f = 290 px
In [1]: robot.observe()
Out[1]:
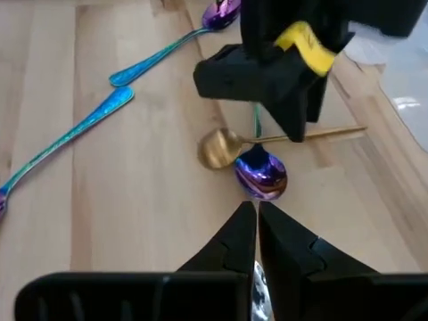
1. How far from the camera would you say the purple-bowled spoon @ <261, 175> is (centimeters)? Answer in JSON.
{"estimate_cm": 22.7}
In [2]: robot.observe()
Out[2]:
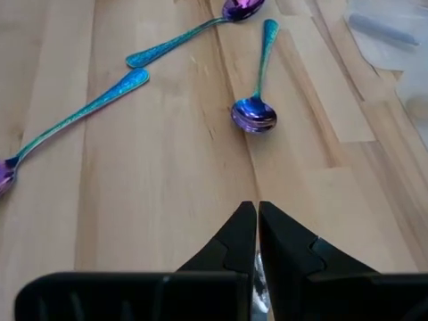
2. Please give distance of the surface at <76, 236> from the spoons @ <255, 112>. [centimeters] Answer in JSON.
{"estimate_cm": 16.9}
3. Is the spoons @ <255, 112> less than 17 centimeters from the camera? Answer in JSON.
{"estimate": false}
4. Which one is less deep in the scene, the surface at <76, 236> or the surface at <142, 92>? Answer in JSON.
{"estimate": "surface at <76, 236>"}
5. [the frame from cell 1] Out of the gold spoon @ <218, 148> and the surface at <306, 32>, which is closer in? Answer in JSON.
{"estimate": "surface at <306, 32>"}
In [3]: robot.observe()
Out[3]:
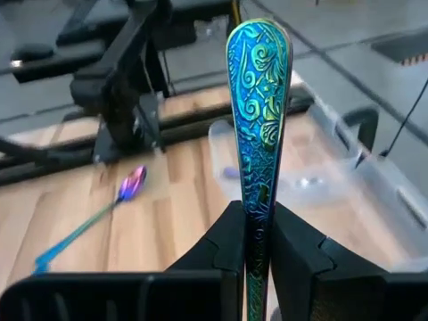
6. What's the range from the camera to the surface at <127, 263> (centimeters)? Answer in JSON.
{"estimate_cm": 39.3}
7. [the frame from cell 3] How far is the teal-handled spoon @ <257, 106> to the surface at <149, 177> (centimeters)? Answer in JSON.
{"estimate_cm": 44.9}
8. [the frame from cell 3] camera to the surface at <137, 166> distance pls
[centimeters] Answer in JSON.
{"estimate_cm": 53.9}
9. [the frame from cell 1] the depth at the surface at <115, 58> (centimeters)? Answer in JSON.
{"estimate_cm": 32.2}
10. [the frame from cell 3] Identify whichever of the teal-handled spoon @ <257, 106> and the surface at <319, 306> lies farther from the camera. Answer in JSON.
{"estimate": "teal-handled spoon @ <257, 106>"}
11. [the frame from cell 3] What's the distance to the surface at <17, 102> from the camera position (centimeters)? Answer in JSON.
{"estimate_cm": 278.4}
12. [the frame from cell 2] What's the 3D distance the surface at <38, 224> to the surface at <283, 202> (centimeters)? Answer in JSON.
{"estimate_cm": 18.0}
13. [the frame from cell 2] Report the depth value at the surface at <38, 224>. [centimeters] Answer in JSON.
{"estimate_cm": 20.7}
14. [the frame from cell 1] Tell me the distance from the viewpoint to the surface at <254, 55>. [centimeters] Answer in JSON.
{"estimate_cm": 15.2}
